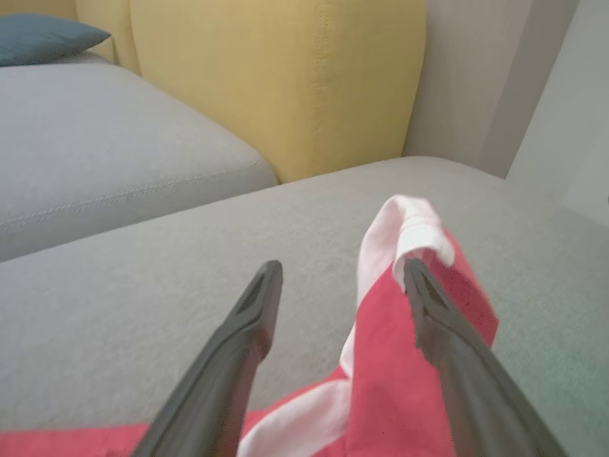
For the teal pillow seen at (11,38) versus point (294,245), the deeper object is the teal pillow seen at (11,38).
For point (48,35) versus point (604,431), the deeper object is point (48,35).
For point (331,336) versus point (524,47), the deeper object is point (524,47).
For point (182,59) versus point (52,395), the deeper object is point (182,59).
